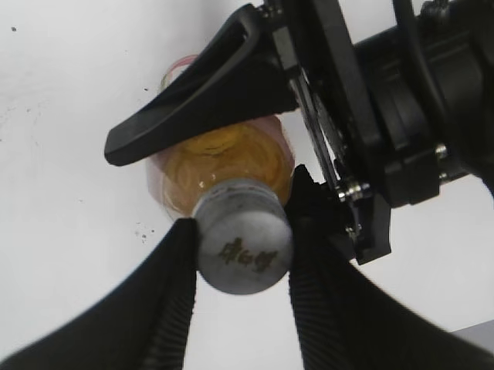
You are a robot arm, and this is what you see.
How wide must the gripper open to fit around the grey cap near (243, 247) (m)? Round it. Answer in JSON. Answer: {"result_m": 0.03}
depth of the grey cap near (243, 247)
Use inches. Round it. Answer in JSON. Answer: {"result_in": 4}
